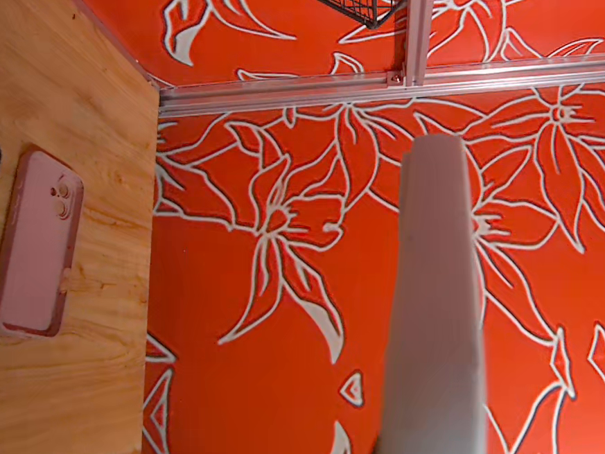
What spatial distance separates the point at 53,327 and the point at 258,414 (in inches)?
12.17

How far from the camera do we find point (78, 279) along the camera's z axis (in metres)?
0.545

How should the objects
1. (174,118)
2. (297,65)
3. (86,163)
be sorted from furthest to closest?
(174,118)
(297,65)
(86,163)

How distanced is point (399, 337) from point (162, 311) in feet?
2.405

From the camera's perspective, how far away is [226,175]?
2.599 ft

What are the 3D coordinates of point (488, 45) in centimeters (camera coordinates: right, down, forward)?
(29.1, -26.7, 66.8)

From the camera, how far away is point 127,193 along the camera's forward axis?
646mm

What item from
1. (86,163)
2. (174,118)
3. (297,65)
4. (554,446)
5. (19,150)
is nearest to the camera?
(19,150)

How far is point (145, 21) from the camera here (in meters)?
0.647

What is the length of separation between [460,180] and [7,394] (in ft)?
1.547

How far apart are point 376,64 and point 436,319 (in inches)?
28.47

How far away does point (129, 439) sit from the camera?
0.619 m

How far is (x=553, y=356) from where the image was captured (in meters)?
0.635

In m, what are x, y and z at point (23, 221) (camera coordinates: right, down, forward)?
(-0.229, -0.008, 0.473)

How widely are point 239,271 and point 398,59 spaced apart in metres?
0.395

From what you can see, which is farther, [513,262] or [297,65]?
[297,65]

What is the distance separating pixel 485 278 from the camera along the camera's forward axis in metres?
0.677

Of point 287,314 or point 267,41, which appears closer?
point 267,41

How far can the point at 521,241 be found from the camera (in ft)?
2.222

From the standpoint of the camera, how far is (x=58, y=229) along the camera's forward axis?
1.681 feet

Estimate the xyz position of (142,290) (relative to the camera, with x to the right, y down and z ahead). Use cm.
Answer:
(-19.1, 7.1, 67.0)

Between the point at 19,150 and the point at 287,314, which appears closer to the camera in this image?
the point at 19,150

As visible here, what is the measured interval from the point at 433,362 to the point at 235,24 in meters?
0.653
